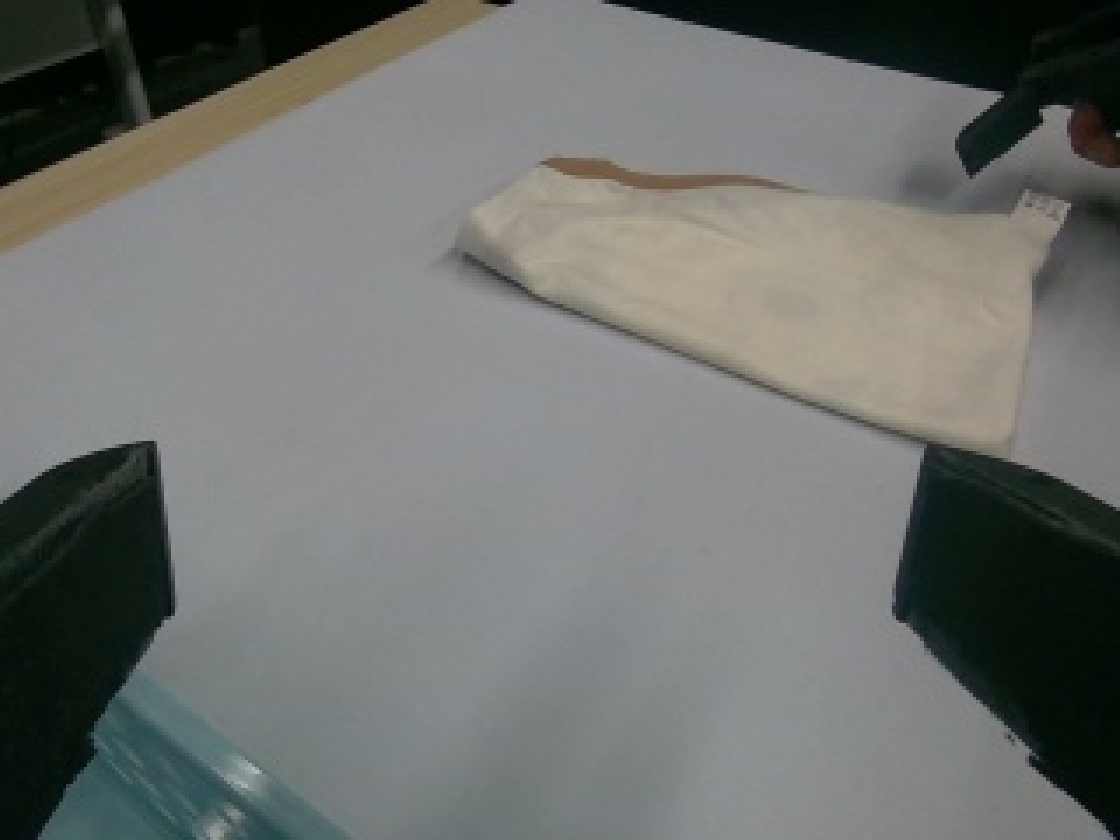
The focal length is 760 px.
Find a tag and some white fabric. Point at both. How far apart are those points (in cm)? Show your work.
Tag: at (1041, 215), depth ≈ 33.1 cm
White fabric: at (848, 299), depth ≈ 32.8 cm
Difference across the image ≈ 9.4 cm
Depth difference = 33.1 − 32.8 = 0.3 cm
Distance = √(difference across the image² + depth difference²) = √(9.4² + 0.3²) = 9.4 cm
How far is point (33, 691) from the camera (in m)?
0.063
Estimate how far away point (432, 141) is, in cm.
43.4
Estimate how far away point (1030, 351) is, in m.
0.317
